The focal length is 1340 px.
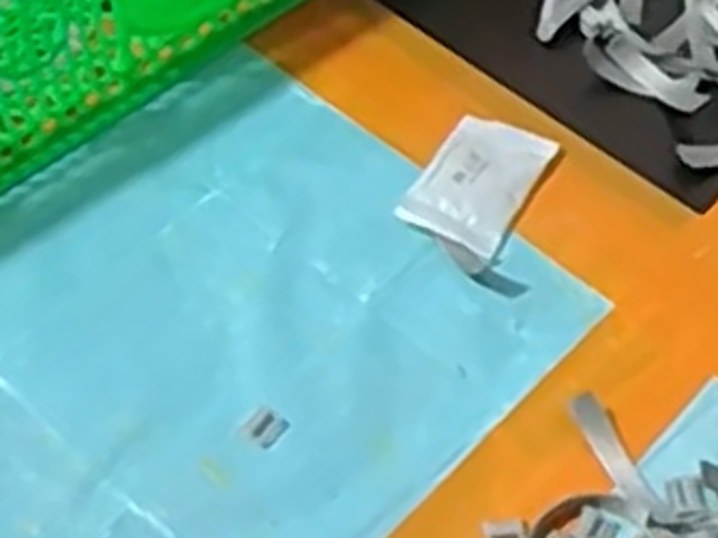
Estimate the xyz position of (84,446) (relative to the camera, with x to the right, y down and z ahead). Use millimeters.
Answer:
(-93, 60, 450)

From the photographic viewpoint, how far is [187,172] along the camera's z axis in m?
0.524

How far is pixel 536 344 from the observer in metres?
0.473

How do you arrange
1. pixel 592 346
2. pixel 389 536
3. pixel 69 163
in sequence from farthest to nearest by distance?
pixel 69 163 > pixel 592 346 > pixel 389 536

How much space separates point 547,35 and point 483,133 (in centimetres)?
6.8

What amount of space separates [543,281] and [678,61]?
12.8 centimetres

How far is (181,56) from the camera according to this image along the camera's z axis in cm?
56.3

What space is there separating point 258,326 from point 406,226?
0.224 ft

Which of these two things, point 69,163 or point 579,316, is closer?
point 579,316

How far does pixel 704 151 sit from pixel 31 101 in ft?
0.860

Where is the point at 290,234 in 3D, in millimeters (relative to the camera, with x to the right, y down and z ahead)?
(-26, -13, 506)

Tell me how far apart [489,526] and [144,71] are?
24.2cm

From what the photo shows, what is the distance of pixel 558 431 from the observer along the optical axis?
45.5 cm

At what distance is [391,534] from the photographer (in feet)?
1.405

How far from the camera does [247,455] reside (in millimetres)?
447

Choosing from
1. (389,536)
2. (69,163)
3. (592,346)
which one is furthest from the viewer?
(69,163)

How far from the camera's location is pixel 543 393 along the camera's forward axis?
459mm

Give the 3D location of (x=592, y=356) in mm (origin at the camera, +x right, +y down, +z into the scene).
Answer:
(81, 30, 470)

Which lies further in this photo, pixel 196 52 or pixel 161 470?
pixel 196 52

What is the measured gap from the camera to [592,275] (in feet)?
1.607

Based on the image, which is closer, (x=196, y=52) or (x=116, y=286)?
(x=116, y=286)

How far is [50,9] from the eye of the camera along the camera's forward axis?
1.605 feet

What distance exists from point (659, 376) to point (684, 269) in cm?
4.9
